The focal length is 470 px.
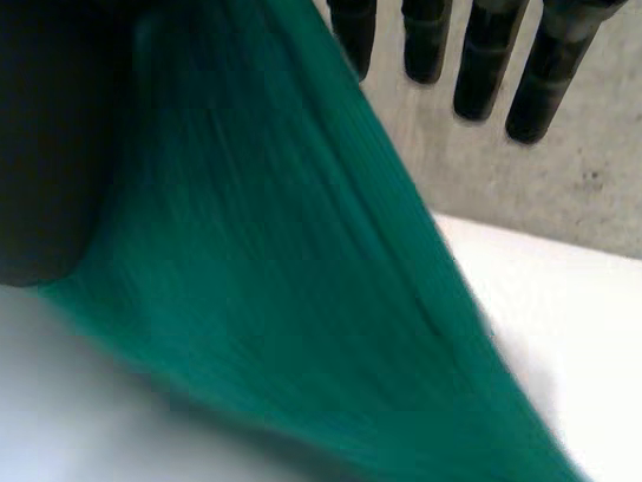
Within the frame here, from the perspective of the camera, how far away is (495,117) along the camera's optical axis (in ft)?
1.660

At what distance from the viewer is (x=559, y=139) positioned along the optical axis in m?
0.480

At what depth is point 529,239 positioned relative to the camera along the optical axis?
1.609 feet

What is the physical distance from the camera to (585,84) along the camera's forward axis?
460 millimetres

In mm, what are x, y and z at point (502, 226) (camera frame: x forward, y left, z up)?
(524, -207, 17)

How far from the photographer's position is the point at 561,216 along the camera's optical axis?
19.45 inches

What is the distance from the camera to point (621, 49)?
440mm

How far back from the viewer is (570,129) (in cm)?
47.4

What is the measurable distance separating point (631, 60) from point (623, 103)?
4.0 centimetres

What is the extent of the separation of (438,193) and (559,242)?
145 millimetres

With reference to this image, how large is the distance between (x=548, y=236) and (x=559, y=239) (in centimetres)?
1.2

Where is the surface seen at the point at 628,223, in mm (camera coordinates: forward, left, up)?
(465, -317, 18)

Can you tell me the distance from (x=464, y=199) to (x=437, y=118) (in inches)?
3.89

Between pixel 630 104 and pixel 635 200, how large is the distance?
0.095 metres

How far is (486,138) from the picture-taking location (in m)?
0.515

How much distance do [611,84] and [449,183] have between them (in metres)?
0.190

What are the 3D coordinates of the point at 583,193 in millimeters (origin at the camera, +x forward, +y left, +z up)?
(479, -277, 51)

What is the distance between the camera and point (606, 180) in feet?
1.534
